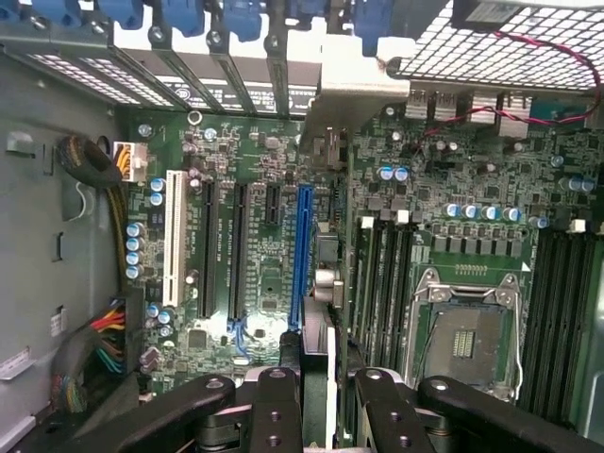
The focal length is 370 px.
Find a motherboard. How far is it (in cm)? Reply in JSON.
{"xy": [240, 212], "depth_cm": 23.6}
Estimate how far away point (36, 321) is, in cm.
17.4
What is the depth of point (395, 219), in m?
0.232
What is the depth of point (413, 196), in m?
0.246
